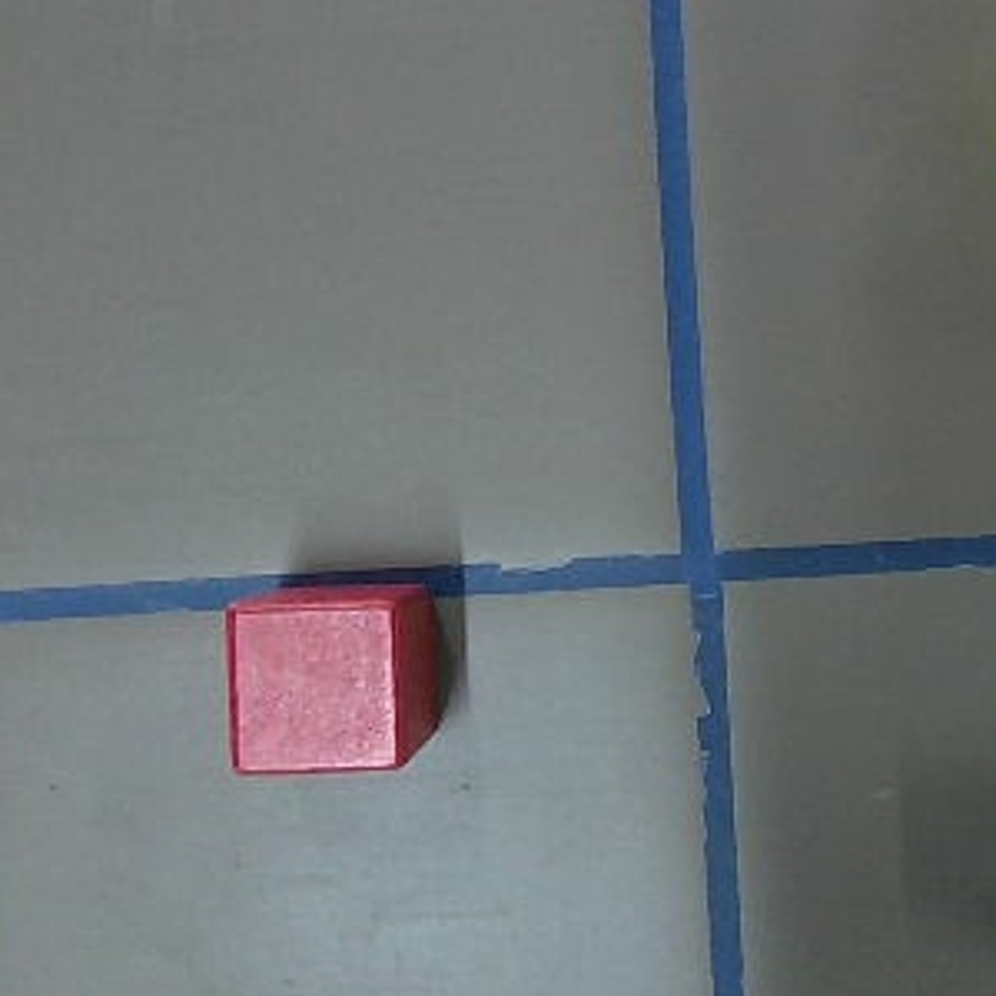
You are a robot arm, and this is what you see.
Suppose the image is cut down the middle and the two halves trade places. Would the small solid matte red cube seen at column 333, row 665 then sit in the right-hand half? yes
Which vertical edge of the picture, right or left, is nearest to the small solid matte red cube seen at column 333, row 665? left
